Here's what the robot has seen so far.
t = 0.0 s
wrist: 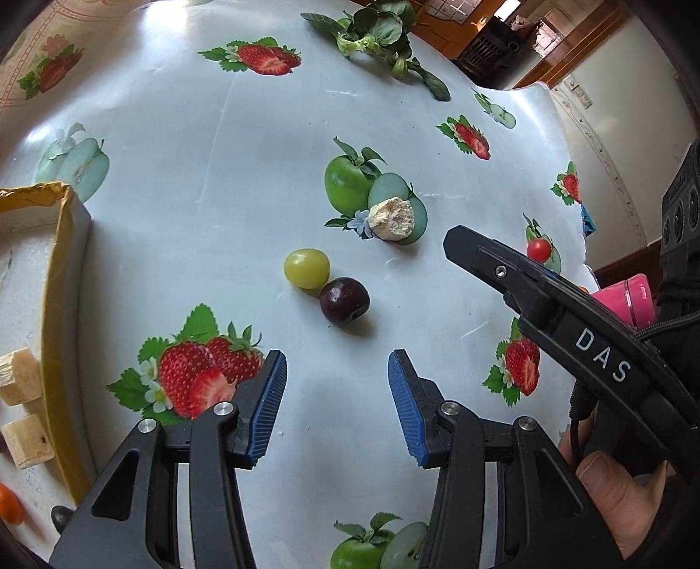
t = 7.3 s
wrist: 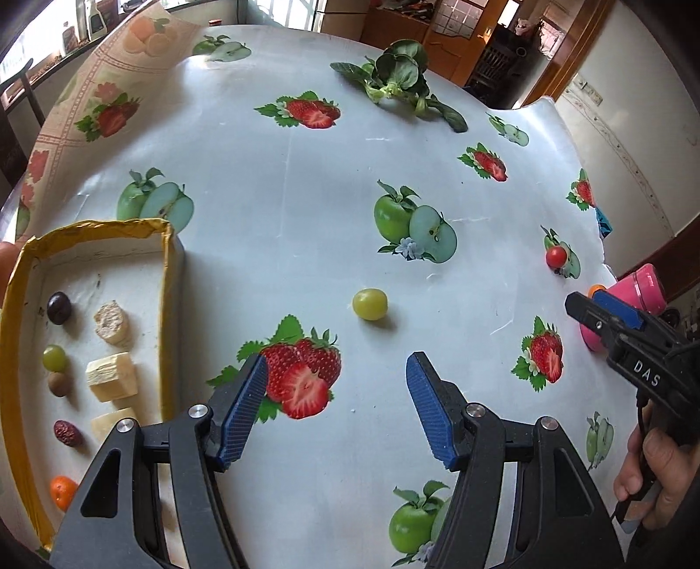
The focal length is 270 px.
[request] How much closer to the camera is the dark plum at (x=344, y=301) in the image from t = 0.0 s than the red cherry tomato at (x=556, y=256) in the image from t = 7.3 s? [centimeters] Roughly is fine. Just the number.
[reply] 11
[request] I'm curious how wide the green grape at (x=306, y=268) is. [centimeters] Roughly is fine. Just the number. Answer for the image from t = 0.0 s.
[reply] 3
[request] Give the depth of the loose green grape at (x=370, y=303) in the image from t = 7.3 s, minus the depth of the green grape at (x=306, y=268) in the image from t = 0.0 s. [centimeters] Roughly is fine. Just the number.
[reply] 5
